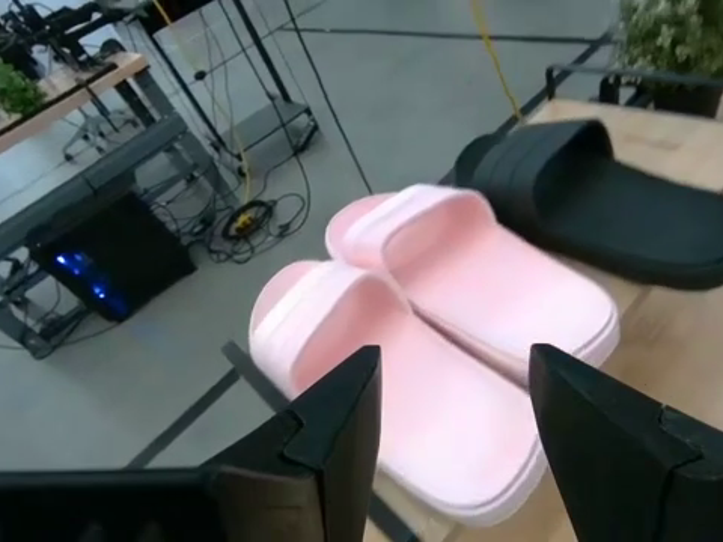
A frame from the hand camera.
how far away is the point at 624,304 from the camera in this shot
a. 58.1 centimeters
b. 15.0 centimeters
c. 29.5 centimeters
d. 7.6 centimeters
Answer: c. 29.5 centimeters
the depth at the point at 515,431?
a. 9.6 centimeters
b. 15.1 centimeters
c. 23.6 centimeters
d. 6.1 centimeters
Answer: c. 23.6 centimeters
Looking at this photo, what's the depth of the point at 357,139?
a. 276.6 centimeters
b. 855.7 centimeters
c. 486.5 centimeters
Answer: a. 276.6 centimeters
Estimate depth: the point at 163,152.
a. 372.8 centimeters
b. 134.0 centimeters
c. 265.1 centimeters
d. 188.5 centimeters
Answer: c. 265.1 centimeters
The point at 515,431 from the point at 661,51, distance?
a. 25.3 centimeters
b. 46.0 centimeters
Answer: b. 46.0 centimeters
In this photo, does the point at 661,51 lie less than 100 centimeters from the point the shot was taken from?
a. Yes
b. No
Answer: a. Yes
